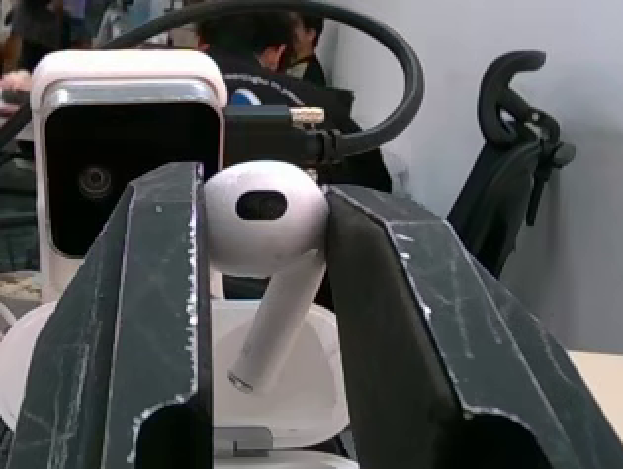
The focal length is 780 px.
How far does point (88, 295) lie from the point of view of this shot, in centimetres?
about 6.9 centimetres

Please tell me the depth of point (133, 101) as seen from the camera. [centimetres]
about 16.5 centimetres

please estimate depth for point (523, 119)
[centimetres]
about 118.6 centimetres

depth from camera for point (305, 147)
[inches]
about 7.9 inches

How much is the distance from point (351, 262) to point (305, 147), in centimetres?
about 11.5 centimetres

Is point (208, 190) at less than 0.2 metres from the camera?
yep

